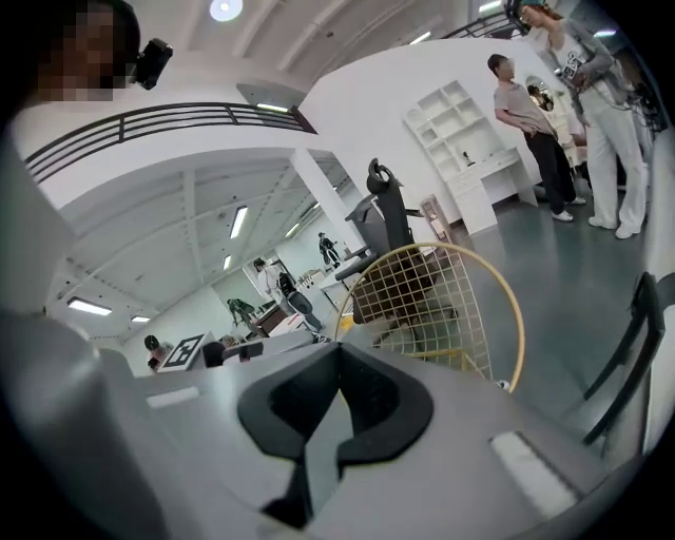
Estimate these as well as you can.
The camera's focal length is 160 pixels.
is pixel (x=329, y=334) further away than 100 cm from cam yep
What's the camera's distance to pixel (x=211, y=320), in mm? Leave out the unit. 4347
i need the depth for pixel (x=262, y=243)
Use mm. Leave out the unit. 5497
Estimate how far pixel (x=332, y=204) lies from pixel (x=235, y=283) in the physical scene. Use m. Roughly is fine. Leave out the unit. 5.16
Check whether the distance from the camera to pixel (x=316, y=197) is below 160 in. yep
